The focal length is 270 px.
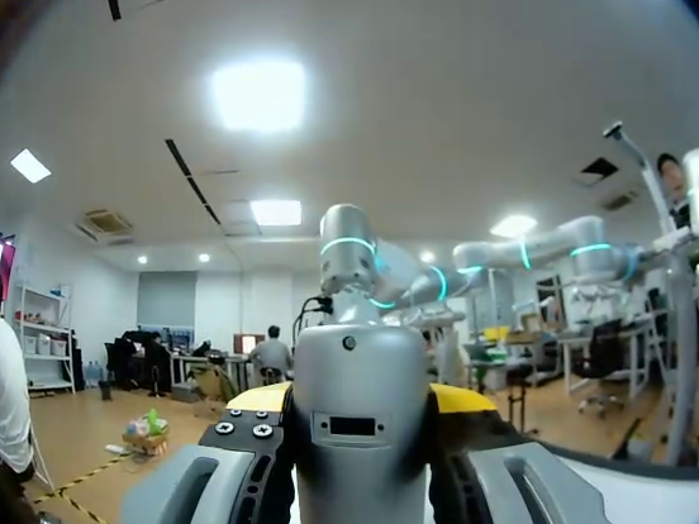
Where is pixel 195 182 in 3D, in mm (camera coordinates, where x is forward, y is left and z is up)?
(2423, 1636, 844)

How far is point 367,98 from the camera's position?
5.509 ft

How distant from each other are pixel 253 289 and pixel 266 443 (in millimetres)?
5121

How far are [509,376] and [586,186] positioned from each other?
9.631 feet

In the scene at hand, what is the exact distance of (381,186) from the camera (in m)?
2.874

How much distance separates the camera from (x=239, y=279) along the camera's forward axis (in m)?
4.847

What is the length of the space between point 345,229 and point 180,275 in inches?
213.97

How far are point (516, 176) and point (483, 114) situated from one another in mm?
1161

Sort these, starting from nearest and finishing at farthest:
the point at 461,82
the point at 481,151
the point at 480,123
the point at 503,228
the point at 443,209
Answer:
the point at 461,82
the point at 480,123
the point at 481,151
the point at 443,209
the point at 503,228

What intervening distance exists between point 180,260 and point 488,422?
5264mm

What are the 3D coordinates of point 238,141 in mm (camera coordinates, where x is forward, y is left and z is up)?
(1973, 947, 1024)

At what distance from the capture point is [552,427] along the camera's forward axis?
156.4 centimetres

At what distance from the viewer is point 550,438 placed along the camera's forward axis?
1.390 meters

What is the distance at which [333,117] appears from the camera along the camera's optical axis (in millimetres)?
1856

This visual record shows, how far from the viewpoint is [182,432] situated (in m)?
2.072

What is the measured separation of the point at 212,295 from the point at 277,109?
13.379 feet

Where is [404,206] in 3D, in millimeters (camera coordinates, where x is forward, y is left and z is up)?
(3337, -698, 709)

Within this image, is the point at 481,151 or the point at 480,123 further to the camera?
the point at 481,151

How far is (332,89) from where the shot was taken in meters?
1.582

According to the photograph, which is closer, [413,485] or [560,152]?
[413,485]

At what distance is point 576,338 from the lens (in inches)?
89.57

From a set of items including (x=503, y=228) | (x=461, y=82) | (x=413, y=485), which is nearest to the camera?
(x=413, y=485)

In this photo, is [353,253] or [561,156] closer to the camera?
[353,253]
